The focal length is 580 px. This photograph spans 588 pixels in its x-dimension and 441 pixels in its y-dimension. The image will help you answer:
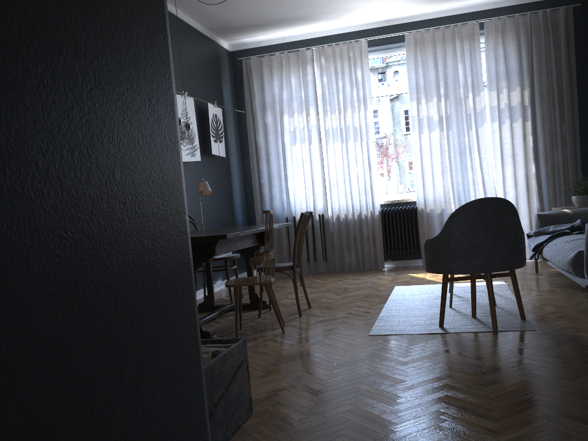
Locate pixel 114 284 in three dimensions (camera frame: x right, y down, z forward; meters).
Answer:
(-0.43, 0.15, 1.37)

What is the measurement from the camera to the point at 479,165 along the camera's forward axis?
6682 mm

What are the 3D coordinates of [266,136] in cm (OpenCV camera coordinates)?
(-35, -107, 733)

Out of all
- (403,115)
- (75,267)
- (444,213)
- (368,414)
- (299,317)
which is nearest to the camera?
(75,267)

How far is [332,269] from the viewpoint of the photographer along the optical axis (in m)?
7.18

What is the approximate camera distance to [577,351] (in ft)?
9.40

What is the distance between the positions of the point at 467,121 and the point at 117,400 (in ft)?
19.8

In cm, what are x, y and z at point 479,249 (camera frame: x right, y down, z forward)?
(111, 18, 343)

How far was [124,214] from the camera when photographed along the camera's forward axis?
1.44 metres

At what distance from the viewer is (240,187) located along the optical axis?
752 centimetres

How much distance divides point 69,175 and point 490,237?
273 centimetres

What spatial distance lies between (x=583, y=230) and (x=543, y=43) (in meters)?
2.68

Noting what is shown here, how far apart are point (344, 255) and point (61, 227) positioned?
6.01 m

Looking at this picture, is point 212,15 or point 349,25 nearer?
point 212,15

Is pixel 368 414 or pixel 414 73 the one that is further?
pixel 414 73

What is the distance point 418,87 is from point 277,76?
174 cm

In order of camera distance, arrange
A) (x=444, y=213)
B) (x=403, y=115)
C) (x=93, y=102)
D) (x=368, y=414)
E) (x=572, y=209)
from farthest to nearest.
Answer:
(x=403, y=115) → (x=444, y=213) → (x=572, y=209) → (x=368, y=414) → (x=93, y=102)

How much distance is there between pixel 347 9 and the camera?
6507 mm

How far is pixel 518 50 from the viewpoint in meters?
6.53

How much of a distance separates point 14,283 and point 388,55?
267 inches

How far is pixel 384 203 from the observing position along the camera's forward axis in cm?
711

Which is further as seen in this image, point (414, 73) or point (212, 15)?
point (414, 73)

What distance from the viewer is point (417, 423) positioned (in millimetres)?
2140
